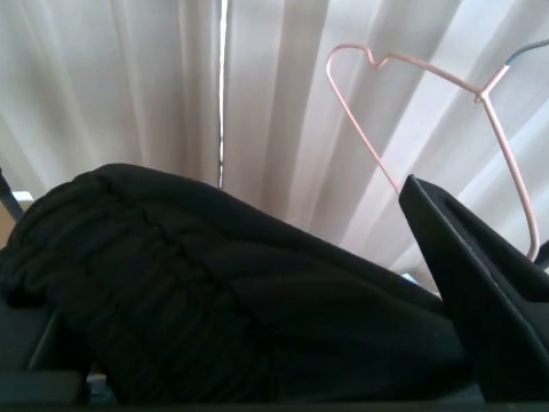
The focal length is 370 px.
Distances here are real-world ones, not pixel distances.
1. How far off is point column 475, row 110 from point column 309, row 221?
0.603 meters
2. Is point column 309, row 221 or is point column 229, row 132 the farther one from the camera?
Point column 309, row 221
3. which one closer to camera, point column 48, row 159 or point column 475, row 110?
Point column 475, row 110
4. Need depth of point column 101, row 41 from the camera.
0.830 meters
